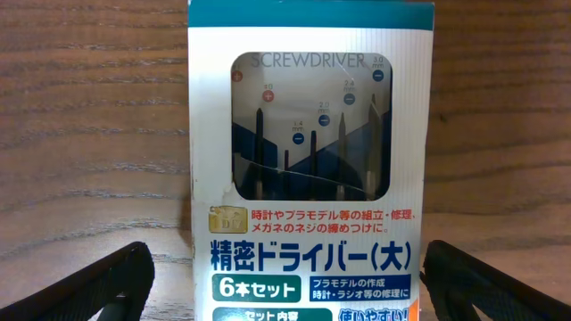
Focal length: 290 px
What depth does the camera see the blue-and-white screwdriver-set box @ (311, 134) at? 9.8 centimetres.
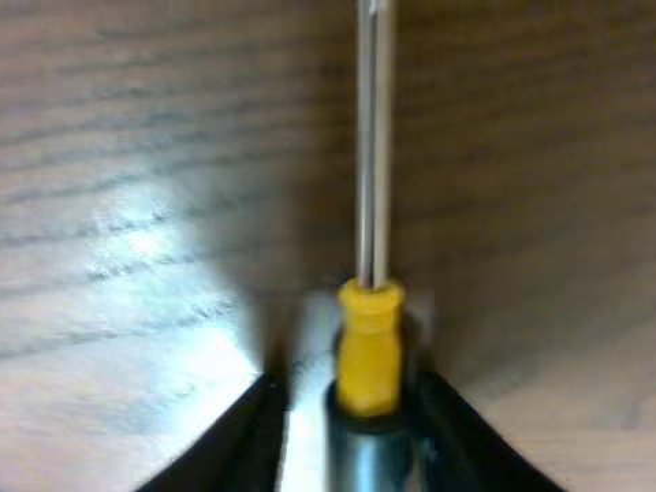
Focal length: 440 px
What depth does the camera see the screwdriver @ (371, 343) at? 7.9 centimetres.
